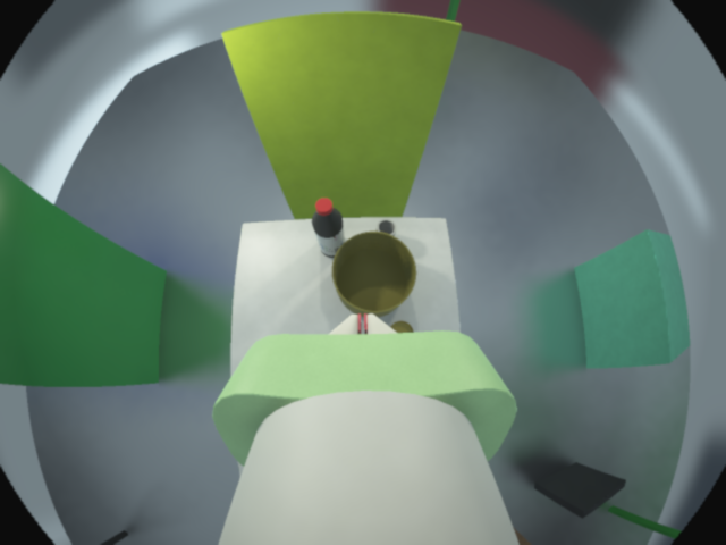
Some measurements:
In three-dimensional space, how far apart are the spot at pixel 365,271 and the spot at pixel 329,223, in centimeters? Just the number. 17.2
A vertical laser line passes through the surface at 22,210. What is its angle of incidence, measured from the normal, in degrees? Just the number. 90
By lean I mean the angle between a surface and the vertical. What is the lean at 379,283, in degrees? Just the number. 90
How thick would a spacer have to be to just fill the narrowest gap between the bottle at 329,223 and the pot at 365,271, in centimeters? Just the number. 1.6
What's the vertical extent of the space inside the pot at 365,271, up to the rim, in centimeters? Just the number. 9.0
